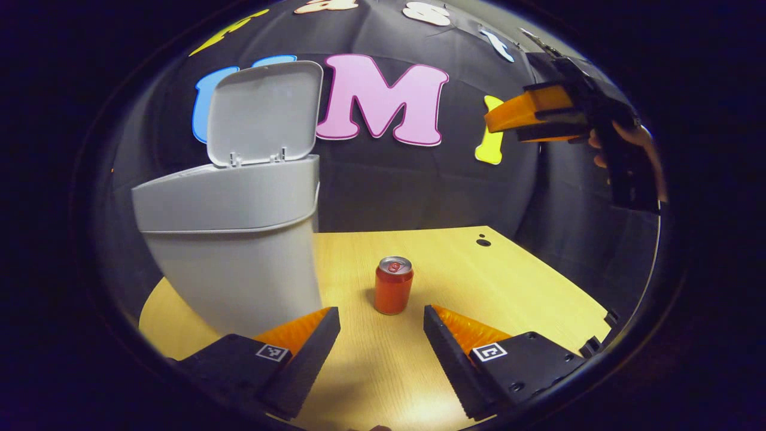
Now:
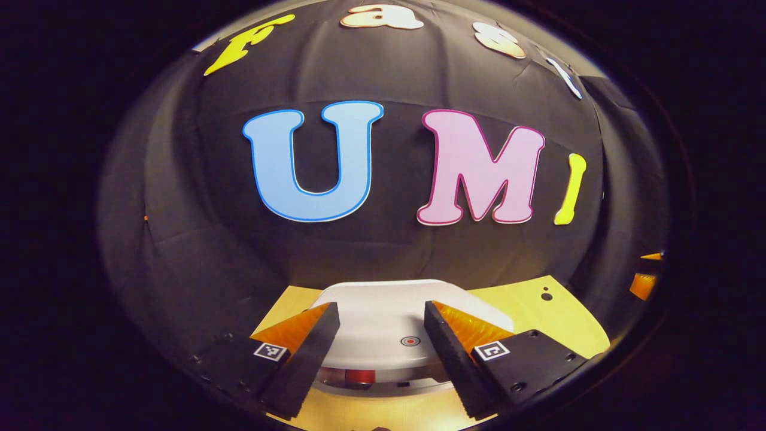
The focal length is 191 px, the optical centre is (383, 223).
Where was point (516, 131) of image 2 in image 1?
[414, 67]
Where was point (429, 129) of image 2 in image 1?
[329, 66]
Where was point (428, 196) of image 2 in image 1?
[325, 114]
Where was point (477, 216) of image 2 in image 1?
[376, 133]
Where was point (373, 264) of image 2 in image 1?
hidden
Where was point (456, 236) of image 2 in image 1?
[356, 157]
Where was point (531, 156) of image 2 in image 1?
[432, 87]
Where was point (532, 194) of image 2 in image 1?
[437, 120]
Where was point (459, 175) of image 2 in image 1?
[354, 96]
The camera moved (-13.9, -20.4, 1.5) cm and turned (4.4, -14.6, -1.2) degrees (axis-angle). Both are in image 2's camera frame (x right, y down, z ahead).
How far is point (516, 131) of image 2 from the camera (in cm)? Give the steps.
Match in image 1: (414, 67)
Lens distortion: too large to triangulate
Depth by eye ≈ 34.2 cm
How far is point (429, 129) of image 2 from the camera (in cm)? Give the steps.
Match in image 1: (329, 66)
Lens distortion: too large to triangulate
Depth by eye ≈ 35.6 cm
